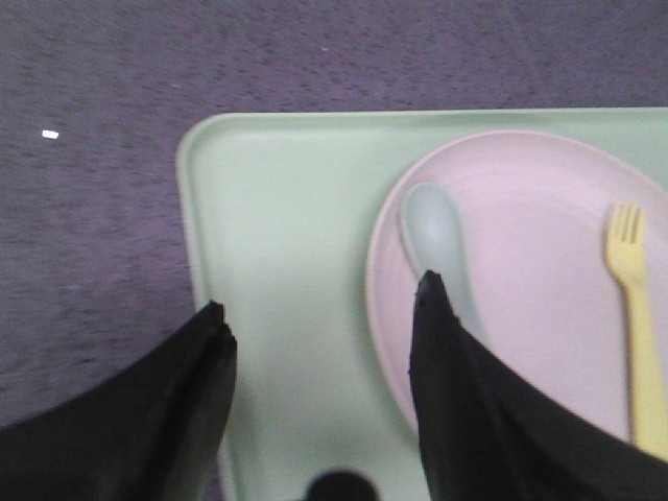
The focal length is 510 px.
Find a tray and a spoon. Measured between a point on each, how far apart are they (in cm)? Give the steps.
Tray: pixel (284, 190), depth ≈ 28.6 cm
Spoon: pixel (432, 235), depth ≈ 27.3 cm
Offset across the image ≈ 8.4 cm
Depth offset = 28.6 − 27.3 = 1.3 cm
Distance = √(offset across the image² + depth offset²) = √(8.4² + 1.3²) = 8.5 cm
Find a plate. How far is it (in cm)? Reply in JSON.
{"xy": [534, 193], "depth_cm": 31.9}
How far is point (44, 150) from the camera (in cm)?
26.8
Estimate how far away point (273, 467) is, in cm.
22.8
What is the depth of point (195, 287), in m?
0.25
